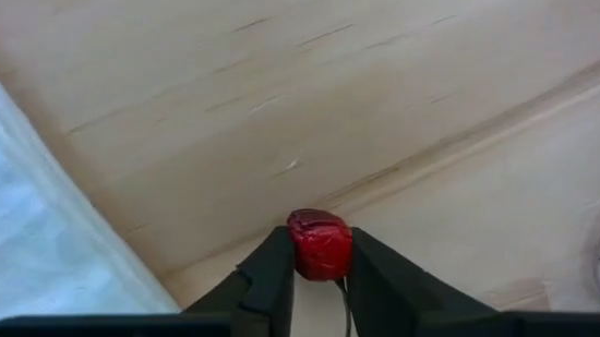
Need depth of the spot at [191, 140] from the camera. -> Somewhere near 9.9 cm.
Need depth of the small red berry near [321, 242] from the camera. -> Somewhere near 9.4 cm.
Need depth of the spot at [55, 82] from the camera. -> Somewhere near 9.2 cm.
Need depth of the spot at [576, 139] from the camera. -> Somewhere near 11.3 cm.
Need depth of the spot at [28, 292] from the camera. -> Somewhere near 9.8 cm.
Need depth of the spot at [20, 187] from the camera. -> Somewhere near 9.1 cm.
